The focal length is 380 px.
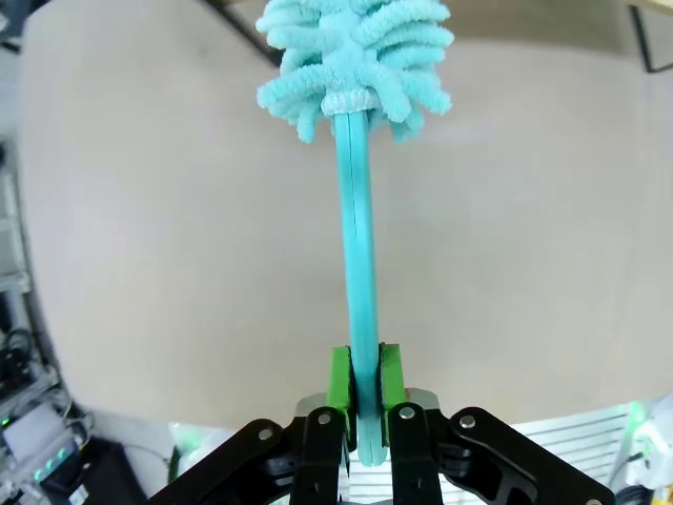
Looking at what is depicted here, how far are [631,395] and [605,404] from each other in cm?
4.3

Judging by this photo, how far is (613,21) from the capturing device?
0.282 meters

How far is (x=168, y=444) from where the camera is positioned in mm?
1500

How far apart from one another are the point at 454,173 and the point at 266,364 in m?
0.277

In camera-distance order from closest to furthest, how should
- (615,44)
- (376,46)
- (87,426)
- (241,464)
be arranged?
(241,464) → (376,46) → (615,44) → (87,426)

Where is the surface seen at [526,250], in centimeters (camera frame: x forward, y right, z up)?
(34.5, 18.0, 0.8)

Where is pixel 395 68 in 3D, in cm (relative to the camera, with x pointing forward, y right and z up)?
(12.9, 2.0, 7.0)

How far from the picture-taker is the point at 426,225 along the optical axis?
0.351m

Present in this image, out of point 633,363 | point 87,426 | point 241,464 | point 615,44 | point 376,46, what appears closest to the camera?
point 241,464

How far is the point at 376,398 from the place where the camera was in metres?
0.135

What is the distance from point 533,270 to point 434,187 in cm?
13.0

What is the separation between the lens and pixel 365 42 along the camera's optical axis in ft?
0.401

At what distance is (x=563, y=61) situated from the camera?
0.302m

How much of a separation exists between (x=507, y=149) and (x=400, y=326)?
202 mm

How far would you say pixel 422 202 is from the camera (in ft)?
1.139

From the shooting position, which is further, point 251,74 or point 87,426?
point 87,426

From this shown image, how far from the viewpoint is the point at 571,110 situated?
1.022 feet

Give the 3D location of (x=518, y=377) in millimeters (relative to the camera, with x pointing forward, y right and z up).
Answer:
(372, 192, -128)

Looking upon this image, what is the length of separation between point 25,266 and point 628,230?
2155mm

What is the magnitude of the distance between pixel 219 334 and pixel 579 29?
20.14 inches

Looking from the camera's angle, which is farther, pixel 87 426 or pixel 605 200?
pixel 87 426

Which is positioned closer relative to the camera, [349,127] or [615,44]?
[349,127]

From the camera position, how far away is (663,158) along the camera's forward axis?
305mm
